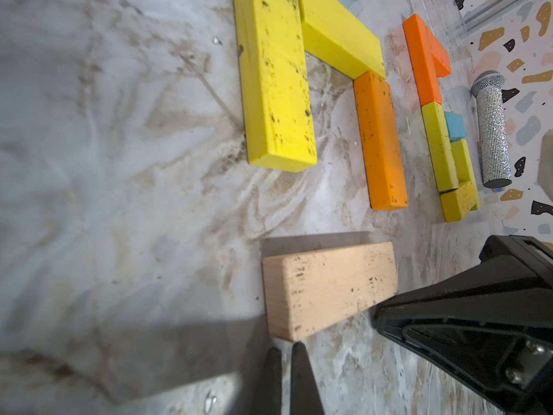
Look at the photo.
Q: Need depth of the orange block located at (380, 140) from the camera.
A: Approximately 0.164 meters.
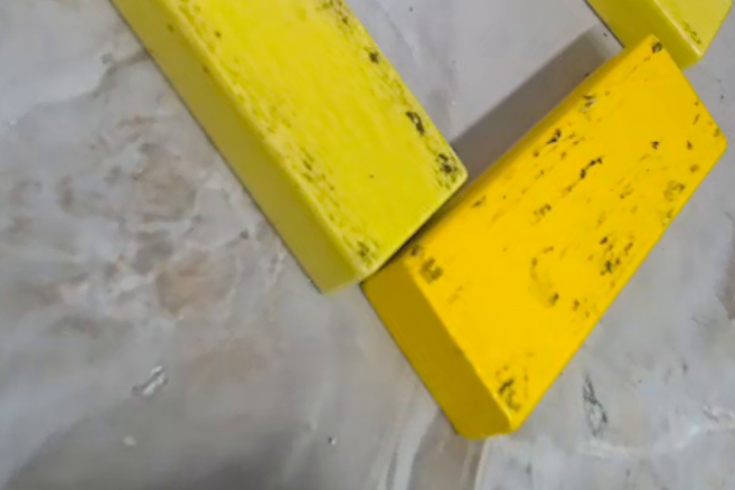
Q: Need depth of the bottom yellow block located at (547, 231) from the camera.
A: Approximately 0.130 meters.
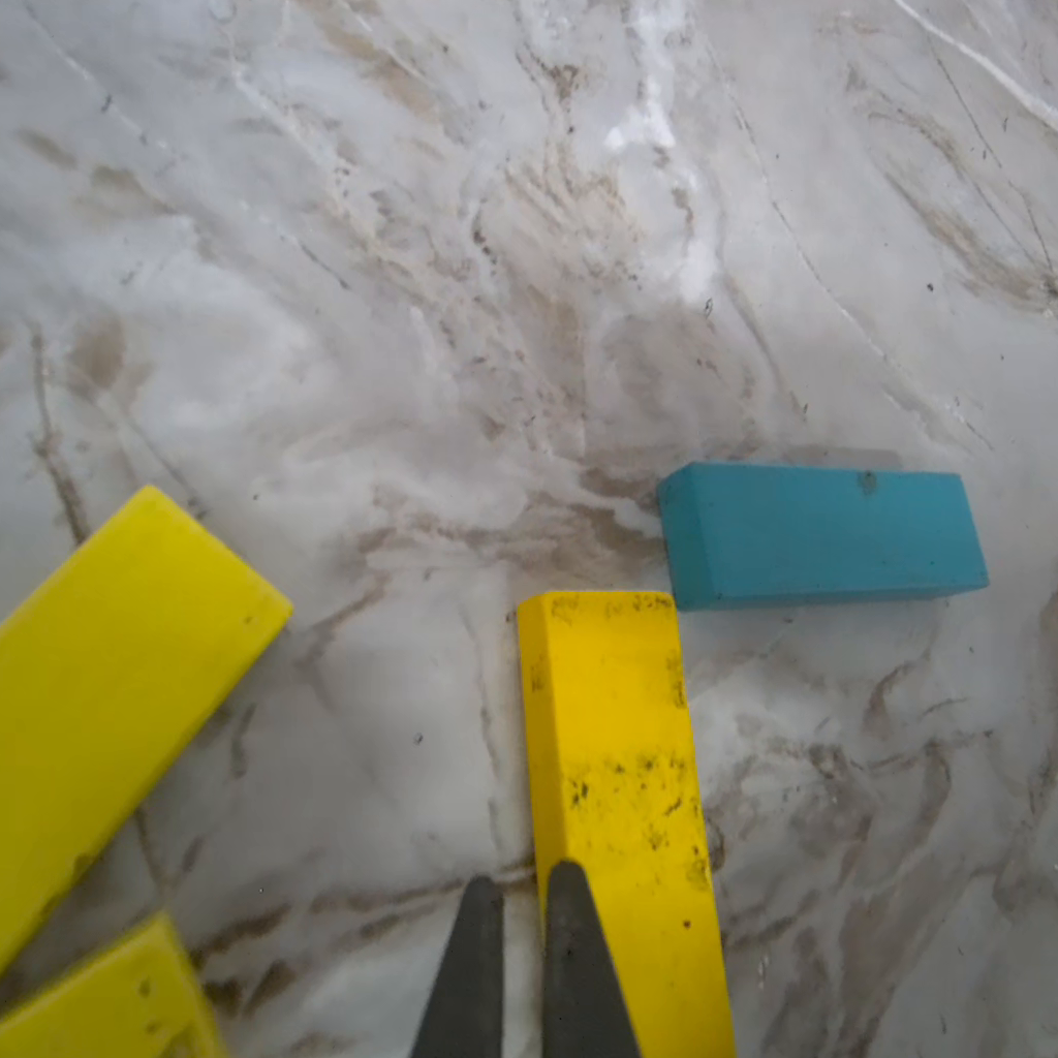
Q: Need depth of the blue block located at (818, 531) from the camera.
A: Approximately 0.161 meters.
